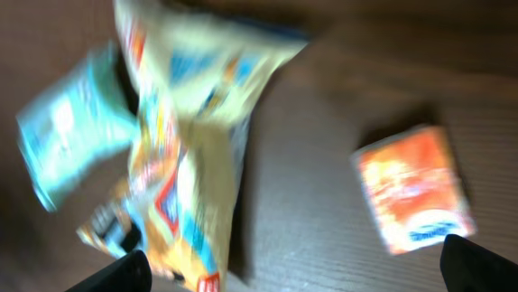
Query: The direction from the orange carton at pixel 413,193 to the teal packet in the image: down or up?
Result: Up
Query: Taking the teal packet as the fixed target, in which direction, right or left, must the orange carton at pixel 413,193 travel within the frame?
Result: Left
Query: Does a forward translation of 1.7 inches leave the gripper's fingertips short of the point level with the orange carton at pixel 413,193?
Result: Yes
